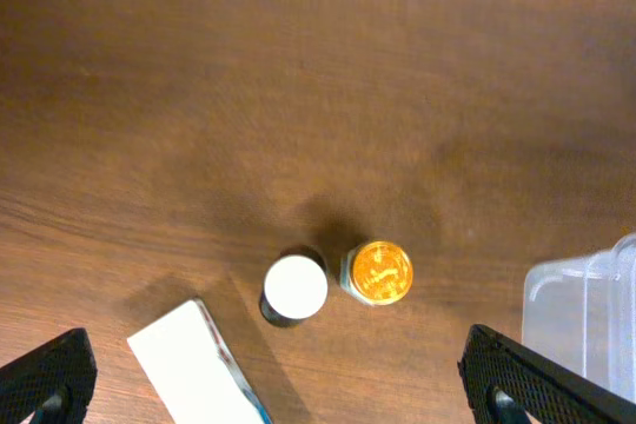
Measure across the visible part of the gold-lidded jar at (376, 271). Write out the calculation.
Real span ≈ 4.0 cm
Edges: (376, 240), (376, 304)
Span in the image = 304 - 240 = 64 px
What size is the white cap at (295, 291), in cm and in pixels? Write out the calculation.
Real span ≈ 3.1 cm
Edges: (295, 256), (295, 318)
Span in the image = 318 - 256 = 62 px
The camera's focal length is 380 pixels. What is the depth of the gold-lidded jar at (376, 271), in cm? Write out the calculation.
Distance from the camera = focal length × real span / span in the image = 380 × 4.0 / 64 = 23.8 cm
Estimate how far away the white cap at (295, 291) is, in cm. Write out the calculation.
Distance from the camera = focal length × real span / span in the image = 380 × 3.1 / 62 = 19.0 cm
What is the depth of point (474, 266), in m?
0.295
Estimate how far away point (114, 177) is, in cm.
31.0
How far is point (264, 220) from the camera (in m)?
0.303
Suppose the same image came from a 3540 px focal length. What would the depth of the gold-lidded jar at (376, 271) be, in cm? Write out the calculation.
Distance from the camera = focal length × real span / span in the image = 3540 × 4.0 / 64 = 221.2 cm
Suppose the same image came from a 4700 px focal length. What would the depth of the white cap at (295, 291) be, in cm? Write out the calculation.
Distance from the camera = focal length × real span / span in the image = 4700 × 3.1 / 62 = 235.0 cm
